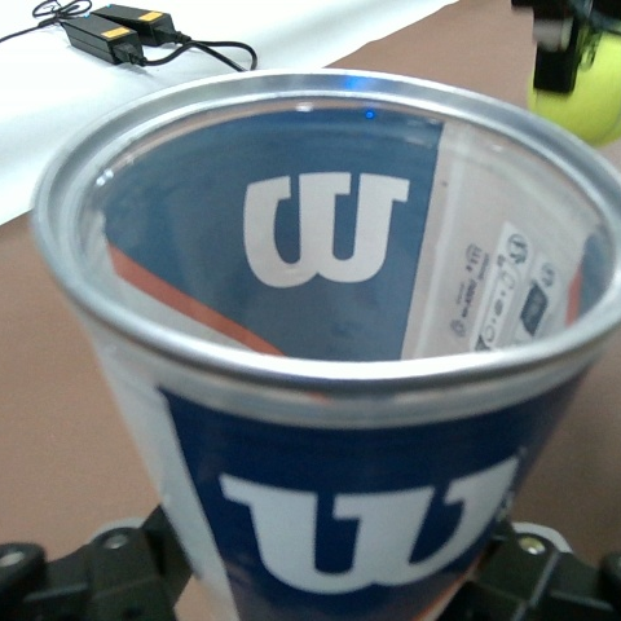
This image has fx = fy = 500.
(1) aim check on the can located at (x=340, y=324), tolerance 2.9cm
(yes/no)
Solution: no
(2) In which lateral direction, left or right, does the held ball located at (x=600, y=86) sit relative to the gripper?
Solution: right
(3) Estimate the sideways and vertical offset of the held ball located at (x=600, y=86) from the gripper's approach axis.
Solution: right by 13.0cm / up by 17.3cm
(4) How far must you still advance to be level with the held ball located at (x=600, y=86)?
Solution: 11.0cm
